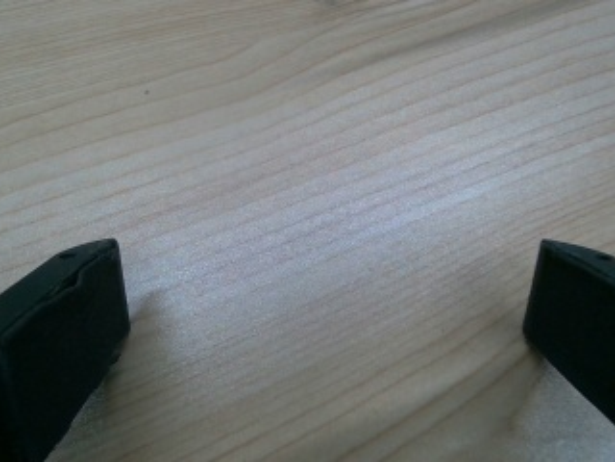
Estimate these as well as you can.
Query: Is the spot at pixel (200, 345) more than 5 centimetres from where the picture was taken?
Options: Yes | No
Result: Yes
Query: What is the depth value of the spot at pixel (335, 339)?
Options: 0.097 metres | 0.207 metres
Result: 0.097 metres
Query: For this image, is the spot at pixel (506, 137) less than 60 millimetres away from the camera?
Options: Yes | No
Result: No
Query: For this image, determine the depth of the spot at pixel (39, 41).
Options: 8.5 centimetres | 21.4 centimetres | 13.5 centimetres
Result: 13.5 centimetres
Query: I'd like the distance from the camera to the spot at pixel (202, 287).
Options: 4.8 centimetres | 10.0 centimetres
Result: 10.0 centimetres
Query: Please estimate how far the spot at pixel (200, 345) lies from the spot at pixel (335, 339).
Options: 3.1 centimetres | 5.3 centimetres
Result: 3.1 centimetres
